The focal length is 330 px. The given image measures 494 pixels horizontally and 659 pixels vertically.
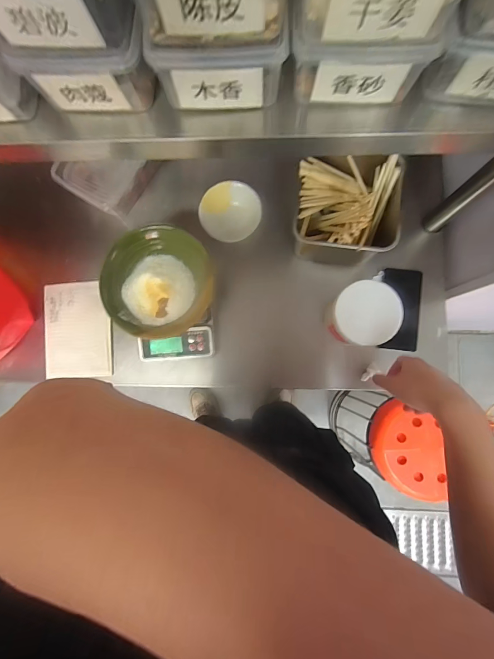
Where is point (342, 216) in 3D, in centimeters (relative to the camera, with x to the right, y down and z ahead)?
(16.7, -19.9, 57.3)

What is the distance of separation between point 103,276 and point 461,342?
1.50 m

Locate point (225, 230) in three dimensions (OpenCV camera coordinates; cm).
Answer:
(-4.4, -20.1, 66.5)

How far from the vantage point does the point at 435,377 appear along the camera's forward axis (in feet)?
1.38

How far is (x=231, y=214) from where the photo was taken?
0.67m

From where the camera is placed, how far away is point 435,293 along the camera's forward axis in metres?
0.70

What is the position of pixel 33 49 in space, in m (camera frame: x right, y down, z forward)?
(-0.222, -0.291, 0.340)

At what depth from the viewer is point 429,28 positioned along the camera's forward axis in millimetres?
302

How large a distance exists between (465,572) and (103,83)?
68.5 cm

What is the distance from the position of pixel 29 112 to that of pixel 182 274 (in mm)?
307

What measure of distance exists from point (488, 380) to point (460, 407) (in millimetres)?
1344

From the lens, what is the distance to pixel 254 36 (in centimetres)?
31.8

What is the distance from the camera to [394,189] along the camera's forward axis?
1.904ft

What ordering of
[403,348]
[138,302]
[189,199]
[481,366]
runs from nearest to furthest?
1. [138,302]
2. [403,348]
3. [189,199]
4. [481,366]

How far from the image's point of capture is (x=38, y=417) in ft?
0.55

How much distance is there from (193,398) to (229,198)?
973 mm

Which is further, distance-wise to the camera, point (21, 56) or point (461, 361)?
point (461, 361)

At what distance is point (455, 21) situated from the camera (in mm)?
311

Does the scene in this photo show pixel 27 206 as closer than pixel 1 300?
No

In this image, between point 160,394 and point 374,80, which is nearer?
point 374,80

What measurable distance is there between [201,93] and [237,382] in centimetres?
116.8

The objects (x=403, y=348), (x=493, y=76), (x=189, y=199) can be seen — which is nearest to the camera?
(x=493, y=76)

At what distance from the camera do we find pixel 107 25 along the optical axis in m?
0.31
